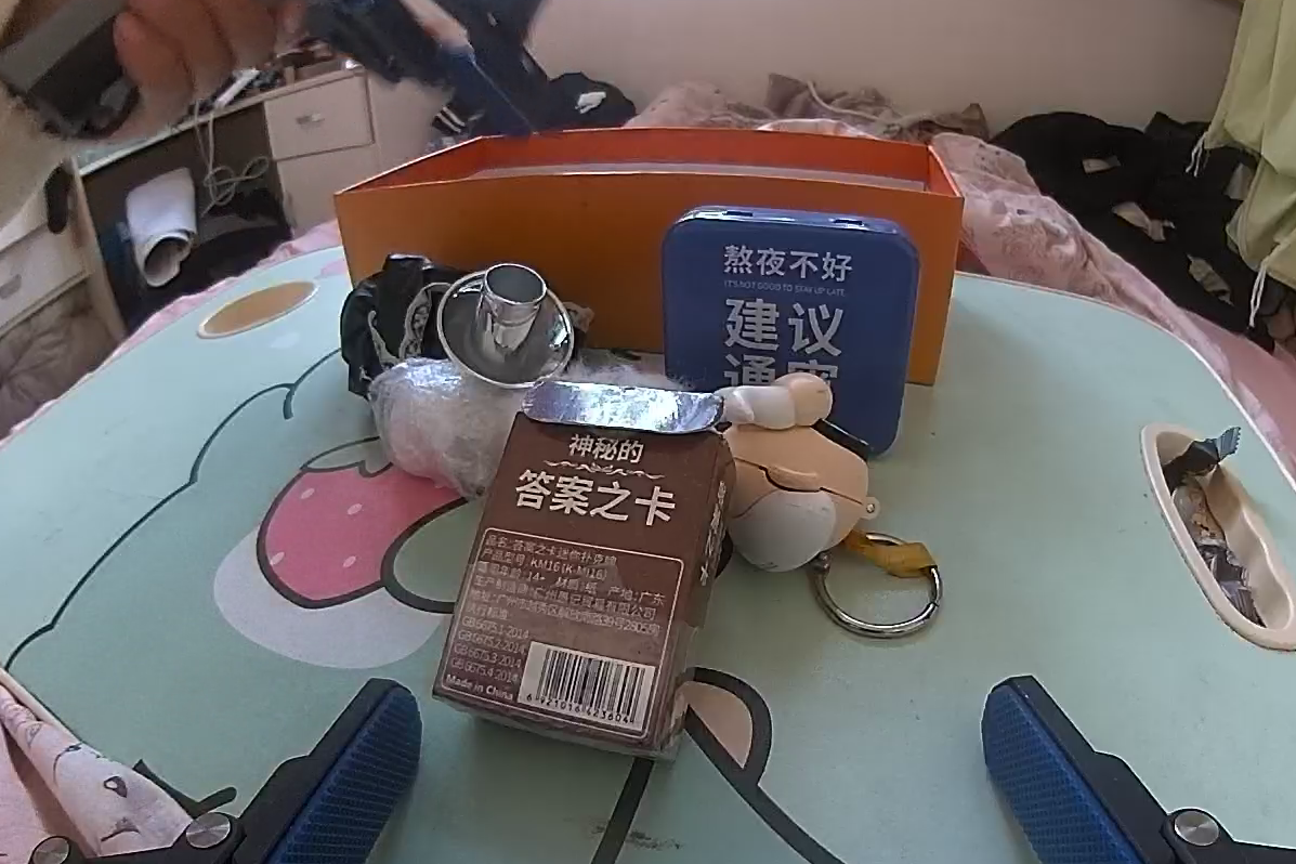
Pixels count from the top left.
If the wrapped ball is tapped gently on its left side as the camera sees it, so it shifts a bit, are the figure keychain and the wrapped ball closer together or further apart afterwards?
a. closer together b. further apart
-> a.
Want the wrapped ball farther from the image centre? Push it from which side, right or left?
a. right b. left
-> a.
